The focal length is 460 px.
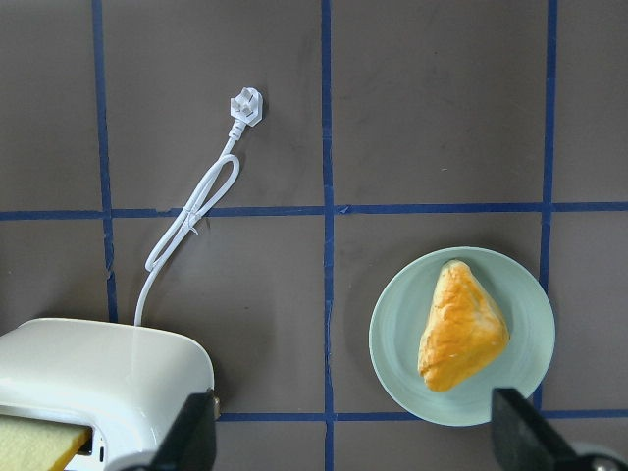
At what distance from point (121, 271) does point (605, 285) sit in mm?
536

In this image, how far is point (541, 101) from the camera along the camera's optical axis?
0.48 meters

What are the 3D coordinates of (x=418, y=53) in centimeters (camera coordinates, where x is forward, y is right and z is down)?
(47.8, 10.7, -19.1)

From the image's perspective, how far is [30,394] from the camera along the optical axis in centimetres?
35.8

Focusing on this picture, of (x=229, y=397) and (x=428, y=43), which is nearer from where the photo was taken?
(x=428, y=43)

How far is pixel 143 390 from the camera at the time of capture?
0.38 meters

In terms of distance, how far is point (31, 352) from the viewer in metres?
0.41

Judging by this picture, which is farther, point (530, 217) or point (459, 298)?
point (530, 217)

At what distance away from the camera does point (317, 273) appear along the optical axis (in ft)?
1.66

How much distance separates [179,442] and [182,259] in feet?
1.34

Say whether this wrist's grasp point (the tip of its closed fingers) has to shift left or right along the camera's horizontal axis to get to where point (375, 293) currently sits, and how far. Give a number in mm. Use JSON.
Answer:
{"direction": "right", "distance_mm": 54}

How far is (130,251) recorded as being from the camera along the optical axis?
0.51 meters

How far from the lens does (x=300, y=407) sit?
52.2 cm

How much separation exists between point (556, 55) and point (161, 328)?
1.702 ft

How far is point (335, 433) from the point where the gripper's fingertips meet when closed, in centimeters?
40.1

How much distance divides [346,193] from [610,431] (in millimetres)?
406

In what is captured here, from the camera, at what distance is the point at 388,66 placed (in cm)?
48.0

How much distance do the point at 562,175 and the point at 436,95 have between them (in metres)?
0.16

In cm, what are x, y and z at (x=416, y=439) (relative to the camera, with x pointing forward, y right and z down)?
(52.2, 11.5, 23.3)

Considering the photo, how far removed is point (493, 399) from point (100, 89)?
19.50 inches

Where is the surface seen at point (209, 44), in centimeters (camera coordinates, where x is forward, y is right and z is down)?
(48.1, -11.2, -20.1)

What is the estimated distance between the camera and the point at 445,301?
46.8 centimetres

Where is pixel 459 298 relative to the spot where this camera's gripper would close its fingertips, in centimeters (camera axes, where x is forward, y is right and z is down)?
(30.3, 13.4, 0.7)

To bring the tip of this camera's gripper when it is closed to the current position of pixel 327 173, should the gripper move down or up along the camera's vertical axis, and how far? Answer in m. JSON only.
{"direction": "up", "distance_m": 0.125}

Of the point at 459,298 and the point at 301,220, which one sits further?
the point at 301,220
